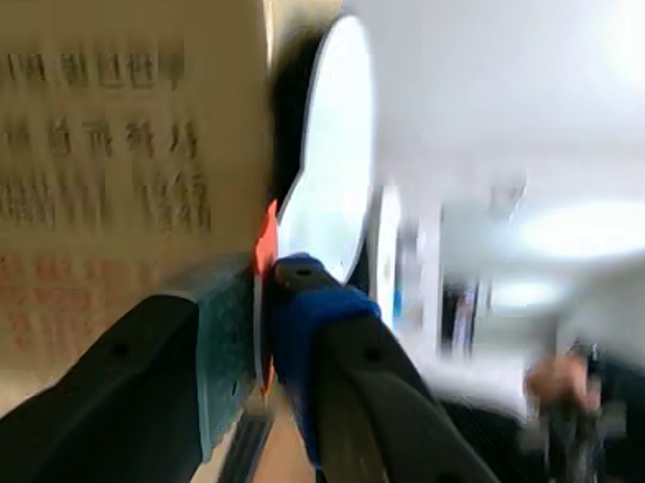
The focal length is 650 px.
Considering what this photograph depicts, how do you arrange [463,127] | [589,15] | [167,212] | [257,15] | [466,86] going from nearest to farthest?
1. [257,15]
2. [167,212]
3. [589,15]
4. [466,86]
5. [463,127]

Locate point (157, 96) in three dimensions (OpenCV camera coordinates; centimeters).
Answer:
(-3.6, -3.2, 14.2)

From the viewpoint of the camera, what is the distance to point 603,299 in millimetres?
2518

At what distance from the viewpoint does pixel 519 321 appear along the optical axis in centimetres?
255.9

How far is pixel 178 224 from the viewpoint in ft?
0.516

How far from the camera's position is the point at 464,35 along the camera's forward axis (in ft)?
5.903

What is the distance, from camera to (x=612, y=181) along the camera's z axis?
2.429 meters

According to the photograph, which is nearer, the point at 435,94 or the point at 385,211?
the point at 435,94

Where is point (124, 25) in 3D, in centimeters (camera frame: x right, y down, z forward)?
(-4.1, -4.5, 13.5)

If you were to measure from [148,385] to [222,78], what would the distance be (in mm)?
76

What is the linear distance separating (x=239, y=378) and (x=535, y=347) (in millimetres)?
2595

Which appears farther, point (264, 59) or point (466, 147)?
point (466, 147)

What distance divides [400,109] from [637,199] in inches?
38.02

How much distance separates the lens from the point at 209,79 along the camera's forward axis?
13.8 cm

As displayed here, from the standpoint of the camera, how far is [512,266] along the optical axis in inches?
101.88

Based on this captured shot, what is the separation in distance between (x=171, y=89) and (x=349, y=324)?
0.237 ft

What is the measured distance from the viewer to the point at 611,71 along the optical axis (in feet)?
6.113

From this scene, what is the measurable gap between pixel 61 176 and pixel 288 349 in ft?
0.274

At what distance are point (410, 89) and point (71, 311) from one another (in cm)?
204.9

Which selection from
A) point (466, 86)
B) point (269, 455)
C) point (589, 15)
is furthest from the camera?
point (466, 86)

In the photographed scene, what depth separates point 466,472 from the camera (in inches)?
2.62

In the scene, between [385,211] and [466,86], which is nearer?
[466,86]

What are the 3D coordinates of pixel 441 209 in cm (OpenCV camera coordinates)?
(48.7, -13.0, 264.0)
